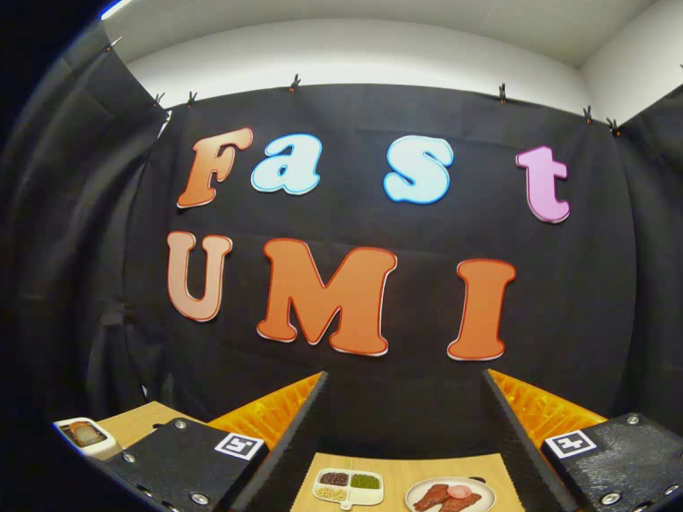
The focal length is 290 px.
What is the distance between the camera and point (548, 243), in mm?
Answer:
710 millimetres
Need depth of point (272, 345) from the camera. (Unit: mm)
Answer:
776 millimetres
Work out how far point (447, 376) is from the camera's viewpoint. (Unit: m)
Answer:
0.662 metres
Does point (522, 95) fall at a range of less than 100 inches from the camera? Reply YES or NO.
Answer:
YES
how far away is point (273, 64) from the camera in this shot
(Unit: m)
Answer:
1.763 metres
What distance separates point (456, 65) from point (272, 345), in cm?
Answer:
231.7 centimetres
